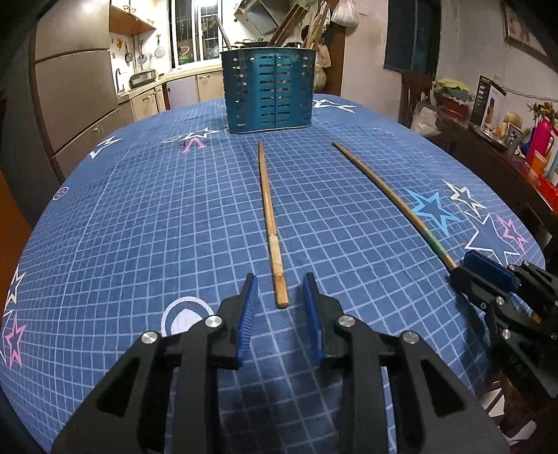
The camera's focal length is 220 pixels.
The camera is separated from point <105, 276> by 12.8 cm.
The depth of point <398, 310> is 11.4 cm.
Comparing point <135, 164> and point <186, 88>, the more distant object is point <186, 88>.
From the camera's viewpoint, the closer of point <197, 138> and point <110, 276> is point <110, 276>.
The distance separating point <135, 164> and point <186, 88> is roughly 269.1 cm.
